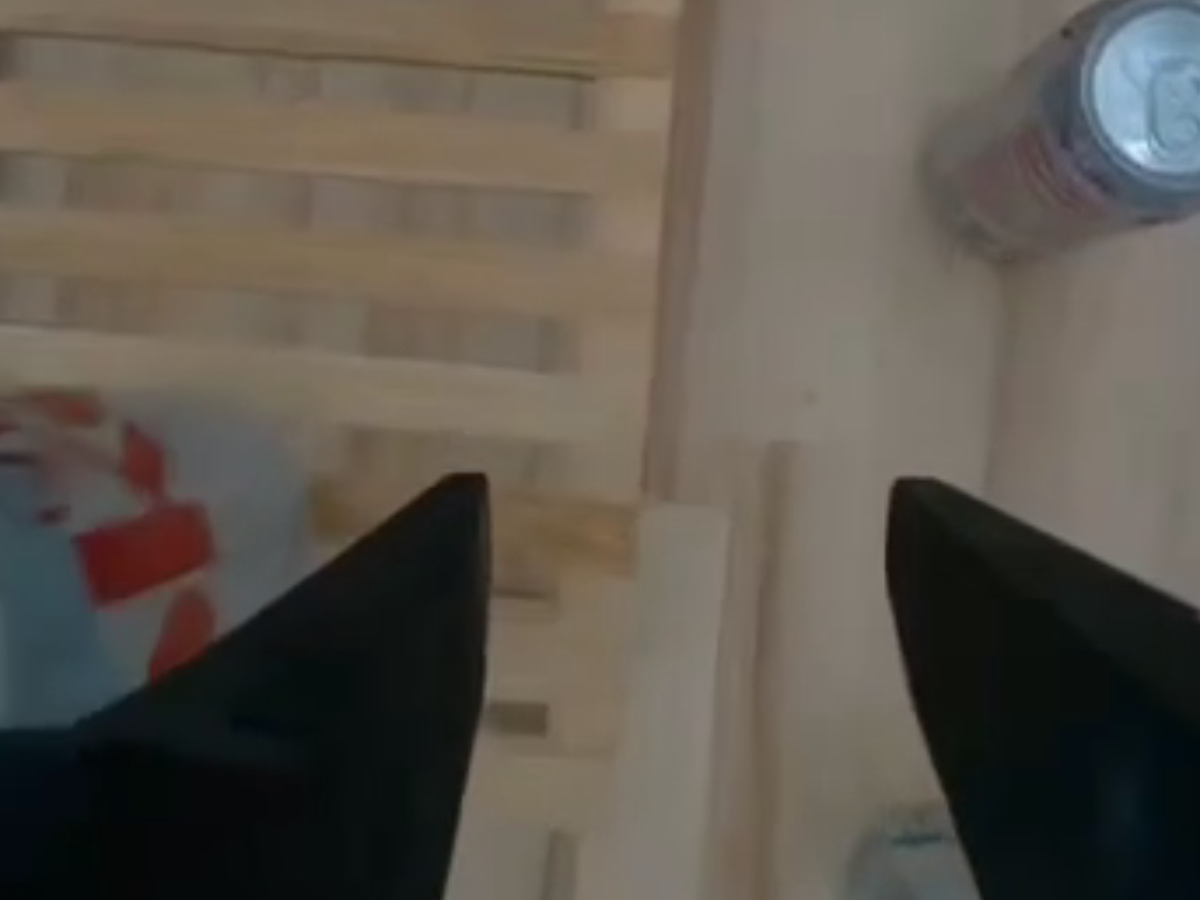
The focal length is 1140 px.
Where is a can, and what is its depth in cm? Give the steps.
Position in the image: (1114, 138)
Edges: (1044, 48), (1172, 219)
Size in the image = sqrt((1172 - 1044)^2 + (219 - 48)^2) = 214 px
Actual size: about 5.9 cm
Distance from the camera = focal length * actual size / size in the image = 1140 * 5.9 / 214 = 31.4 cm
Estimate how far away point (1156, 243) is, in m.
0.422
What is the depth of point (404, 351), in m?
0.249
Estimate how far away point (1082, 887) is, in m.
0.073
